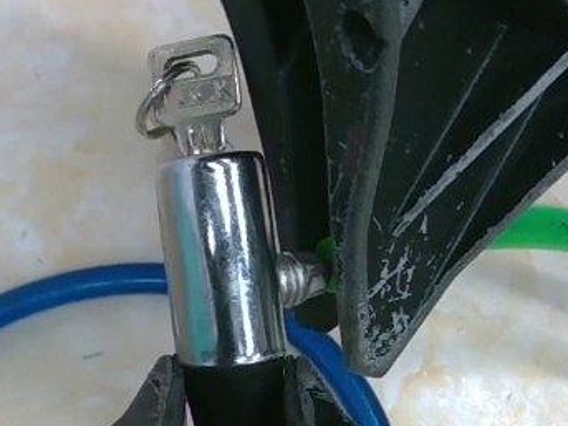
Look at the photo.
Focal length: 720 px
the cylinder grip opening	0.021 meters
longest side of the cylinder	0.039 meters
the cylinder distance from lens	0.134 meters
